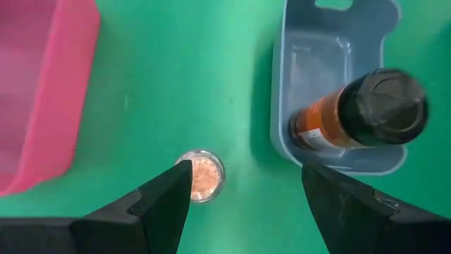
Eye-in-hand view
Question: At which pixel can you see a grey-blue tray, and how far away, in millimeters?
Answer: x=296, y=84, 234 mm

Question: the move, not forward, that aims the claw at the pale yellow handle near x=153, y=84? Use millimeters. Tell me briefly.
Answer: This photo doesn't show any pale yellow handle.

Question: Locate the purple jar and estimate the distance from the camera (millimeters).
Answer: I don't see any purple jar in this image.

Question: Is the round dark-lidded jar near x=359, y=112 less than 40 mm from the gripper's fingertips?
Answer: nope

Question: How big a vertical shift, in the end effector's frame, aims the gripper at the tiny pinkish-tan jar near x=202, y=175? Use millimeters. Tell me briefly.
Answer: You need 29 mm down.

